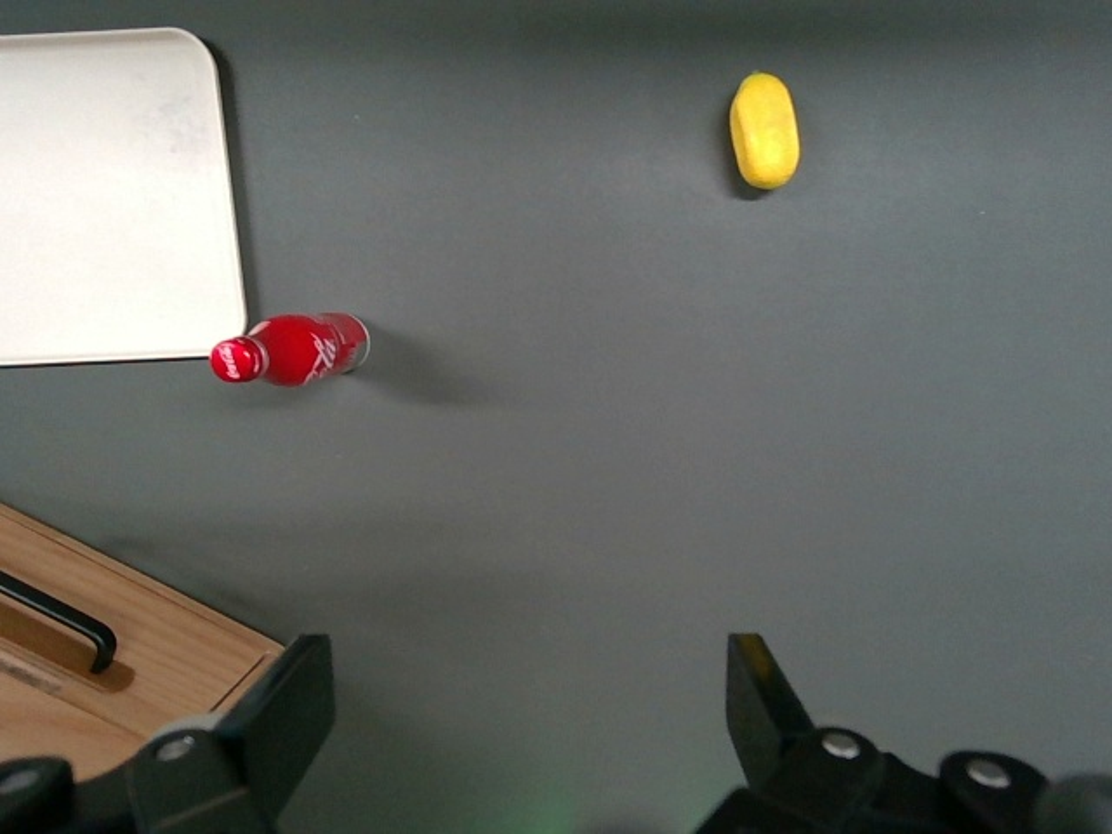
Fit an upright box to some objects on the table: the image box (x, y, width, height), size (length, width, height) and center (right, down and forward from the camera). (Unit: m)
- red soda bottle: [210, 313, 158, 74]; [0.053, 0.045, 0.179]; [-0.181, -0.054, 0.495] m

